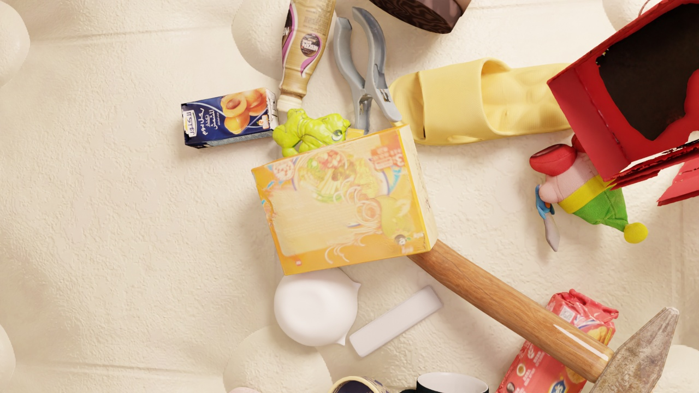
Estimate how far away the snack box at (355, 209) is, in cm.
62.0
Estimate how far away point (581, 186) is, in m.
0.533
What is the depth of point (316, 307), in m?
0.632
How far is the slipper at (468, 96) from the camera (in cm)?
61.4
